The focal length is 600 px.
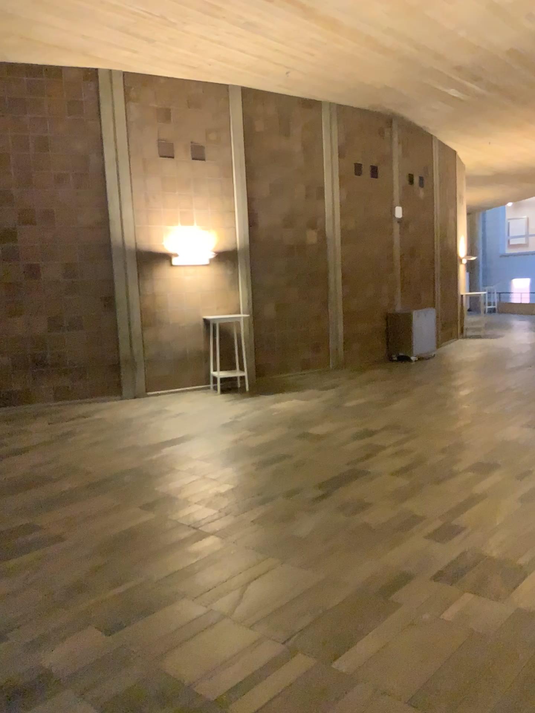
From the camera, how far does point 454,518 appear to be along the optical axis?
387cm

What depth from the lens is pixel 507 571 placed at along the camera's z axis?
3.15m

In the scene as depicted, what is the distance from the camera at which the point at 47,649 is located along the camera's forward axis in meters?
2.64

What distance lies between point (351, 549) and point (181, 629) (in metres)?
1.17

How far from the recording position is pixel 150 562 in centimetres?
345

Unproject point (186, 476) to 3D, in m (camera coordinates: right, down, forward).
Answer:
(-0.67, 1.07, 4.97)

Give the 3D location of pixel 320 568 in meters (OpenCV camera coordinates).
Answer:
(0.30, 1.21, 3.28)

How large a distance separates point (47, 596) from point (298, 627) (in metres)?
1.34

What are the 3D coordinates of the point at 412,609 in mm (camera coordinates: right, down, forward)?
(694, 1241, 2828)

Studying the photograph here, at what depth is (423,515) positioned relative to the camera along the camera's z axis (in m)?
3.94

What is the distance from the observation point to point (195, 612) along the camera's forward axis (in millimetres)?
2883

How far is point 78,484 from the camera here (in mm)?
4902

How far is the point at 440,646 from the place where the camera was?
254cm

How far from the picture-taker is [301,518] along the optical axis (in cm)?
398
